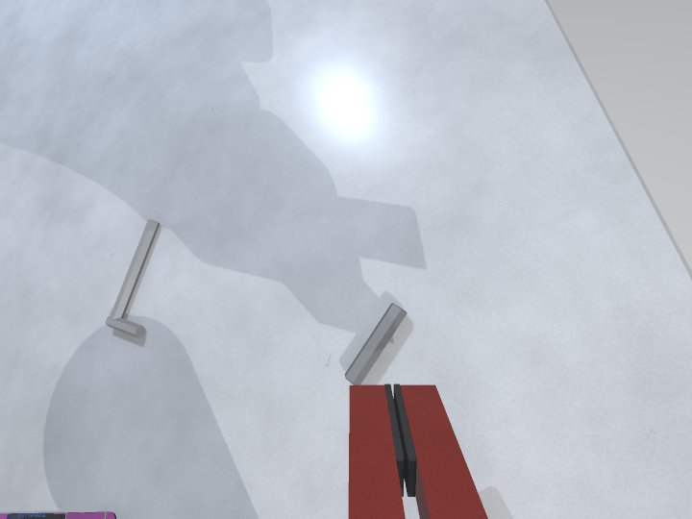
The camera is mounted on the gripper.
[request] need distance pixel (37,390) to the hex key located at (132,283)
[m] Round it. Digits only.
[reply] 0.09
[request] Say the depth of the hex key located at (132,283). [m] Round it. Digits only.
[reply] 0.22
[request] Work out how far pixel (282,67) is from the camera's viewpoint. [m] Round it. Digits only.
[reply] 0.23
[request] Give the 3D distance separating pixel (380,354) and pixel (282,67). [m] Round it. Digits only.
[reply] 0.17
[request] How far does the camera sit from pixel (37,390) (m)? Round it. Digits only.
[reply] 0.23
